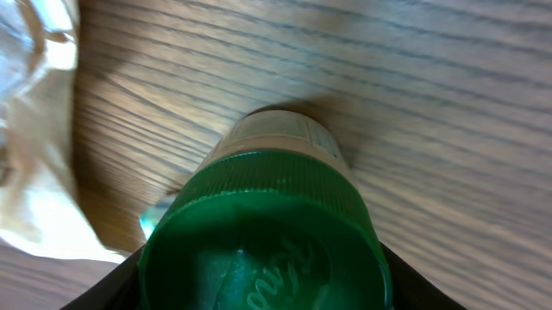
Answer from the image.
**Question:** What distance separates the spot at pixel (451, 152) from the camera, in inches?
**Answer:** 5.2in

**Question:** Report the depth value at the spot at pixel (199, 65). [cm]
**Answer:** 14.1cm

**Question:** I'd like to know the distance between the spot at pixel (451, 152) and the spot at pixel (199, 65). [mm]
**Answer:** 131mm

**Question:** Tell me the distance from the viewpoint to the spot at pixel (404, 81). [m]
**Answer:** 0.126m

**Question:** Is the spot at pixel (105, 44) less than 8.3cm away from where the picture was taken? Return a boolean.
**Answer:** false

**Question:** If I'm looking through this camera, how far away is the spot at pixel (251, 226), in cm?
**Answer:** 6.6cm

